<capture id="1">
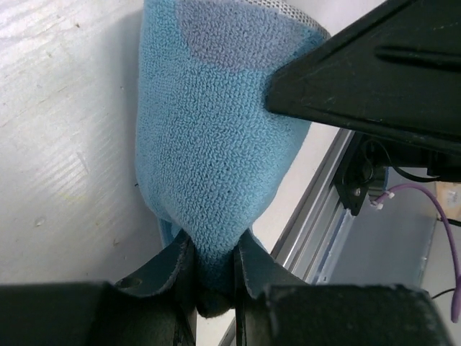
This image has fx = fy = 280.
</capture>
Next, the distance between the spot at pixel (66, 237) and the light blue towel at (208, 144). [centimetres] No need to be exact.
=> 8 cm
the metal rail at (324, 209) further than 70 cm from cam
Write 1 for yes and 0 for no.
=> 0
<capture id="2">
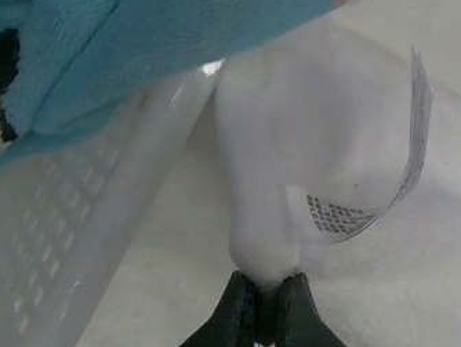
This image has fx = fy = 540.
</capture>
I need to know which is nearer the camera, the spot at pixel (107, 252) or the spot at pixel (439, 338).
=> the spot at pixel (107, 252)
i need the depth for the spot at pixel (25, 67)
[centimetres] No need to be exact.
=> 19 cm
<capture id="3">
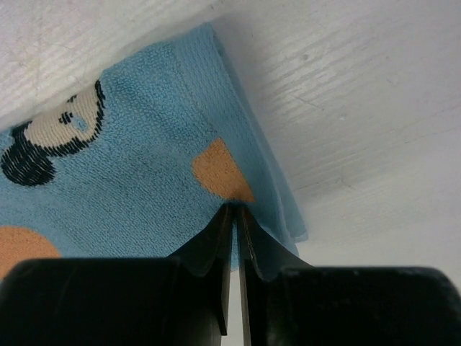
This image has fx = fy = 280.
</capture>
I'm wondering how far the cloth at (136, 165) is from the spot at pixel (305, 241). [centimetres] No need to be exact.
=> 10 cm
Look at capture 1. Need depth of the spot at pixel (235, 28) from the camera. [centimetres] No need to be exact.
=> 10 cm
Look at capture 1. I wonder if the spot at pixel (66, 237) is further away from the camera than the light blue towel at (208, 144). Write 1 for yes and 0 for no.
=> 1
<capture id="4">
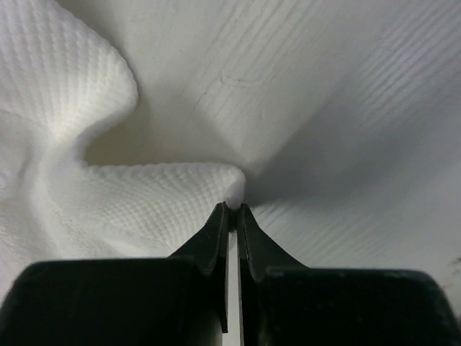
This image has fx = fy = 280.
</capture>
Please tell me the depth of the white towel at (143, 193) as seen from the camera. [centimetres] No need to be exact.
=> 16 cm
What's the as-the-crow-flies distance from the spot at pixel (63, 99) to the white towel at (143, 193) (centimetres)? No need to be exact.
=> 7 cm
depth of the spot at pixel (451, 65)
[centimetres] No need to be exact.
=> 10 cm
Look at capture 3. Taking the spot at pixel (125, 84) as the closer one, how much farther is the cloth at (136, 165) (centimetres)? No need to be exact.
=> 2 cm
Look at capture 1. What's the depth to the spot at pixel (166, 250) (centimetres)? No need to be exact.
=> 10 cm
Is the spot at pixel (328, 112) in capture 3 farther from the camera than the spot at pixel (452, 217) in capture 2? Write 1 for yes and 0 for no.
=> 0
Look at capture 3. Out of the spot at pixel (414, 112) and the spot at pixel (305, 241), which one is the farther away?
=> the spot at pixel (305, 241)
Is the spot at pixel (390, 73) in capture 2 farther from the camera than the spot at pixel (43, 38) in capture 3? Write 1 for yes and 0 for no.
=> 1
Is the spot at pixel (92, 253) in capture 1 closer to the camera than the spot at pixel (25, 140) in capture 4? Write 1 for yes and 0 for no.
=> 1
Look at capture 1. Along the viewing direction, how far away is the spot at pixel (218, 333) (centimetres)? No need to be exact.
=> 20 cm
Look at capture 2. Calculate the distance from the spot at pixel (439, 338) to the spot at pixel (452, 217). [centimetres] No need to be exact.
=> 8 cm
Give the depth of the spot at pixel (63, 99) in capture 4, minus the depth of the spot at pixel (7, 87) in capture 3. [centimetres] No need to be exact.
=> 3 cm
